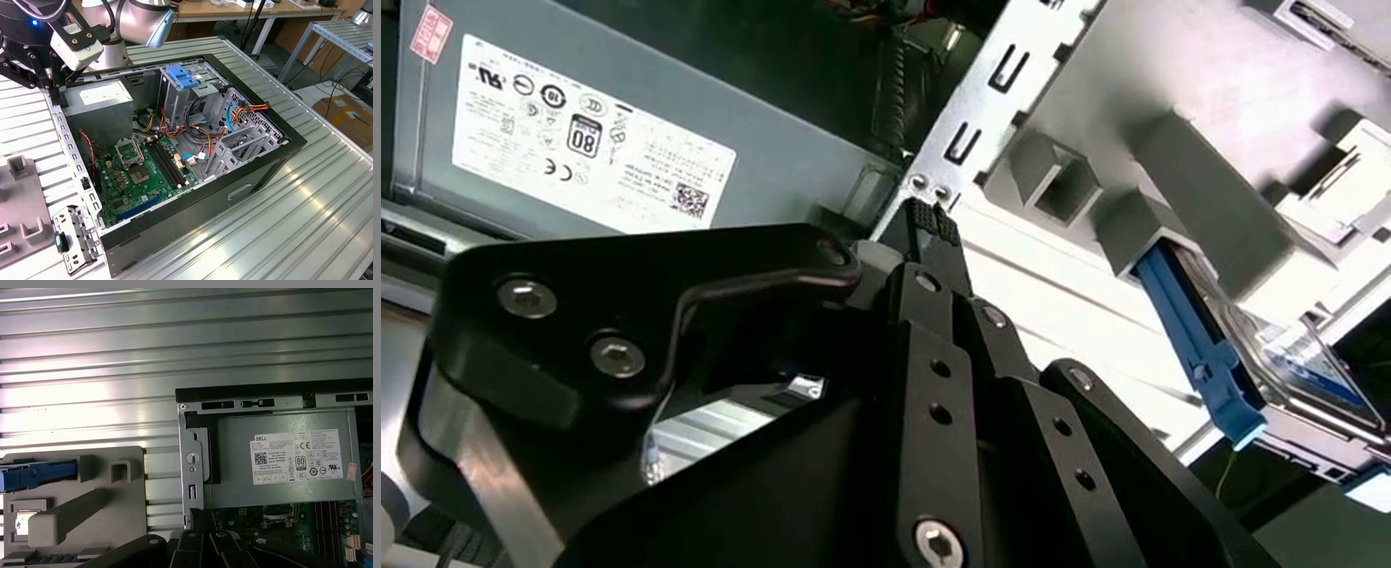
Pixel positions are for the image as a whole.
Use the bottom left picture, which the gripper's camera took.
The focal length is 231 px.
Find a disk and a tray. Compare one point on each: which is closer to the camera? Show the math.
Disk: pixel (38, 473), depth ≈ 23.6 cm
Tray: pixel (87, 516), depth ≈ 29.2 cm
Depths: 23.6 < 29.2
Closer to the camera: disk
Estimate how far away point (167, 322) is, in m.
0.367
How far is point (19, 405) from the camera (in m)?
0.364
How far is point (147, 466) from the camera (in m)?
0.356
